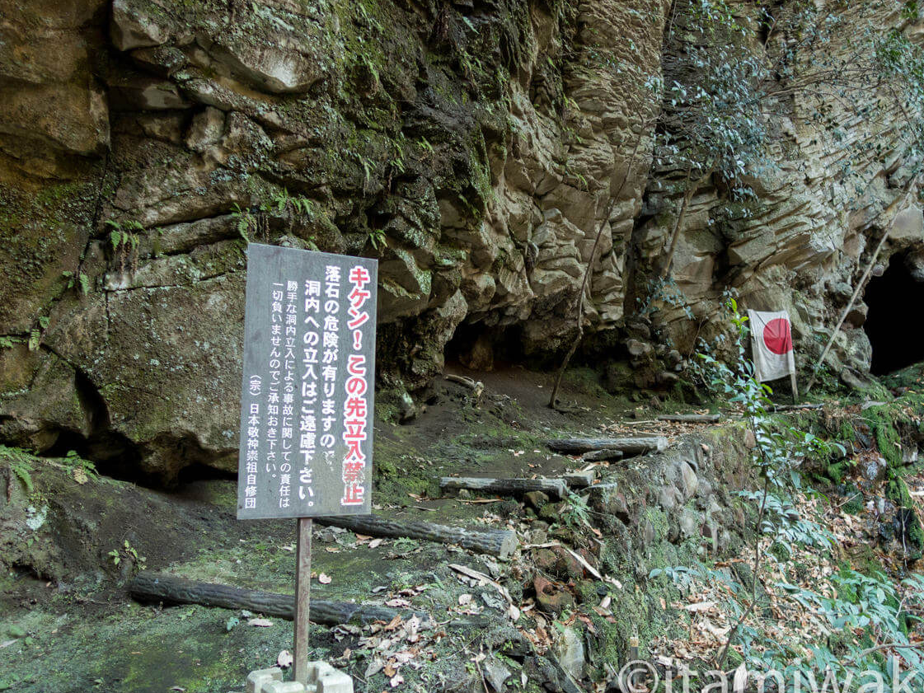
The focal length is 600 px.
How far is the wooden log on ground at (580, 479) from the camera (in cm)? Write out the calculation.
Endpoints: (561, 477), (595, 474)
Physical size: about 32.2 cm
Size in pixels = sqrt((595 - 561)^2 + (477 - 474)^2) = 34 px
Depth = focal length * physical size / size in pixels = 600 * 32.2 / 34 = 568.2 cm
